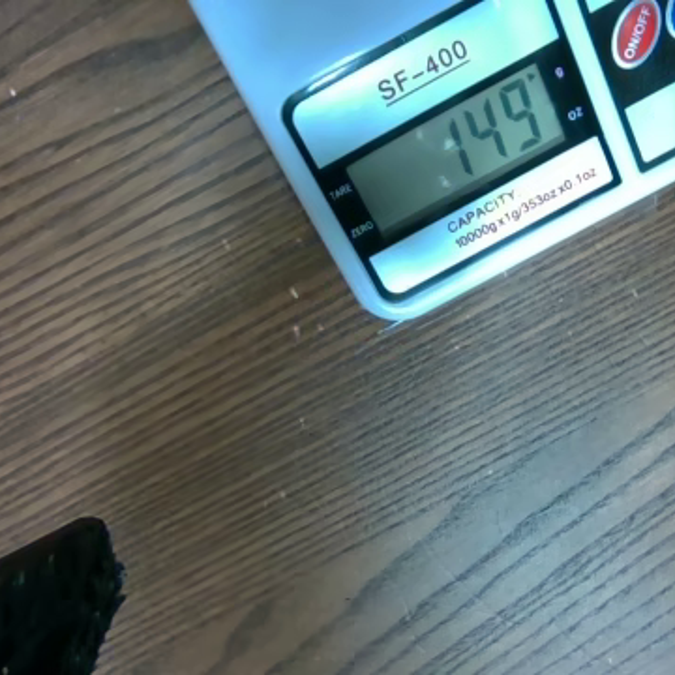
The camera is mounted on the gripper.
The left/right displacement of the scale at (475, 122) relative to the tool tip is 1.5 cm right.
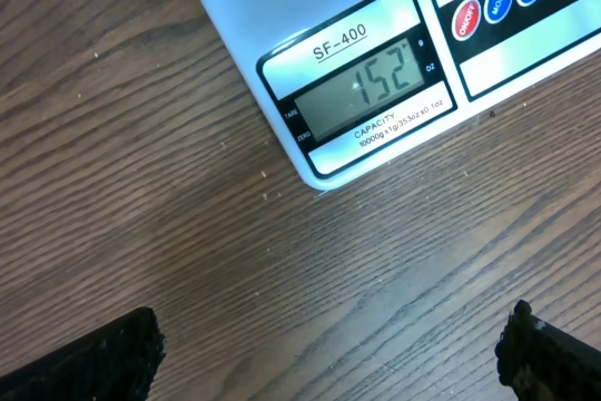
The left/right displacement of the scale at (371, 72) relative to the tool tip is 1.4 cm right.
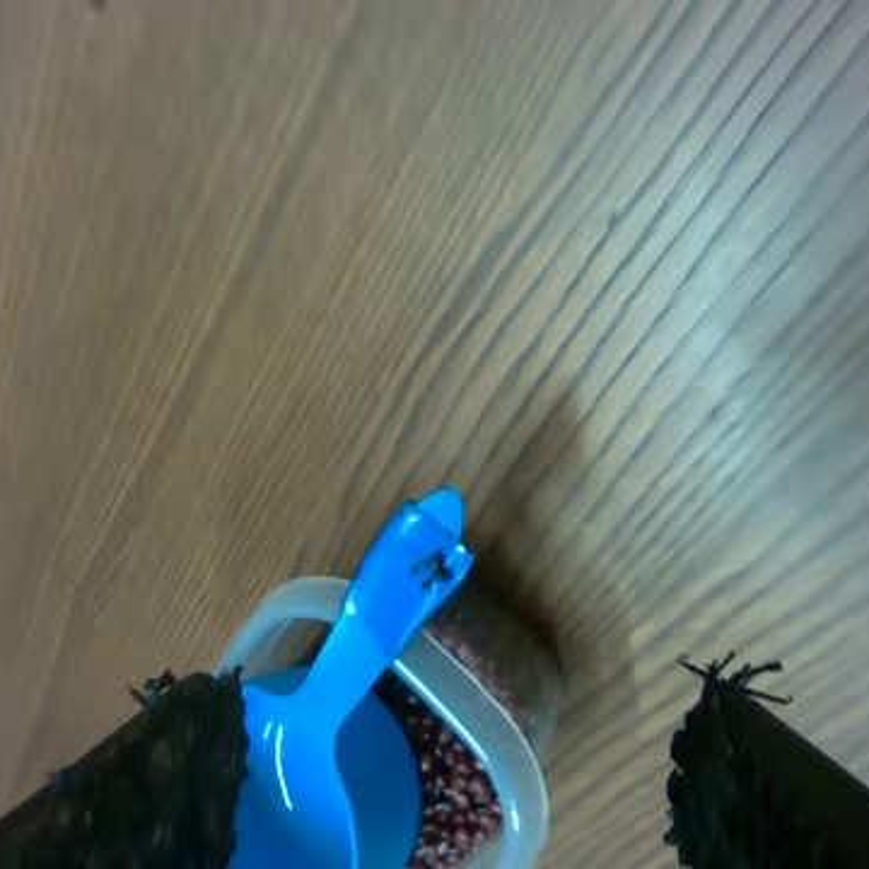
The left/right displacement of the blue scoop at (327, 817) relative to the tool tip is 4.4 cm left.
